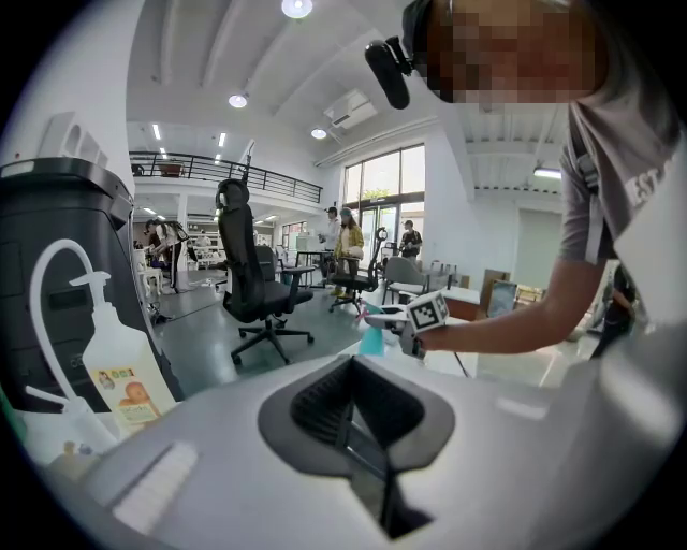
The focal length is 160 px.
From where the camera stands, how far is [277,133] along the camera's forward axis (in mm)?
4758

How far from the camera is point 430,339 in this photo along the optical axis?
0.343 metres

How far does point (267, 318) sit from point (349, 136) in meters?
6.665

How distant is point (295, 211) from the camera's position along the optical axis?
6.226 meters

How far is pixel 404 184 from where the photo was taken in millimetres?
4672

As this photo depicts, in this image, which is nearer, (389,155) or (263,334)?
(263,334)

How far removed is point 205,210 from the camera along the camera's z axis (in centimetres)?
515.9

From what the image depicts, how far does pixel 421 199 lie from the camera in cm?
432.7

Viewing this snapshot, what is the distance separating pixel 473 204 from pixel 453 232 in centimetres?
89.0

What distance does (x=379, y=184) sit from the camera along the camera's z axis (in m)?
5.279

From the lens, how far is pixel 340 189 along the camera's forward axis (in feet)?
20.179

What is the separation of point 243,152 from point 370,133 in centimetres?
520.1

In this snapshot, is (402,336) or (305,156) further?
(305,156)

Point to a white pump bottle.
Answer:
(113,365)

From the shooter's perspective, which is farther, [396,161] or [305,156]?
[305,156]

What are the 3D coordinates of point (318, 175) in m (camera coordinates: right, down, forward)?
(-1.305, -4.474, 6.586)

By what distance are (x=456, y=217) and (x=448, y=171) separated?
1.316 metres

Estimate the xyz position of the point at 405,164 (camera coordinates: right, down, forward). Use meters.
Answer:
(1.900, -3.601, 4.546)
